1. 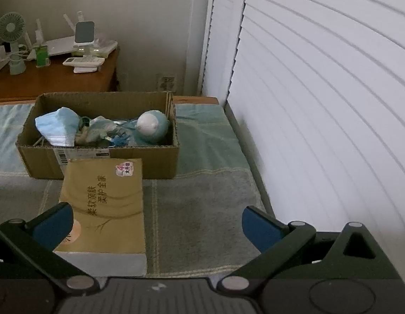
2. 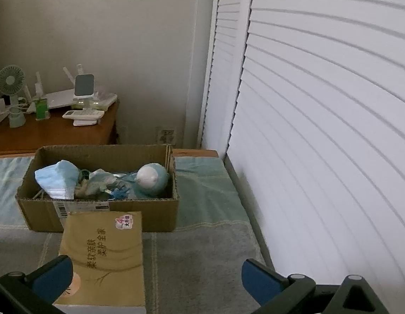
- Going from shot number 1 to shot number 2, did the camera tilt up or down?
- up
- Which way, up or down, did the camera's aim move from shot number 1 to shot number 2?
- up
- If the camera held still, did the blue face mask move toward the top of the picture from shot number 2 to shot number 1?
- yes
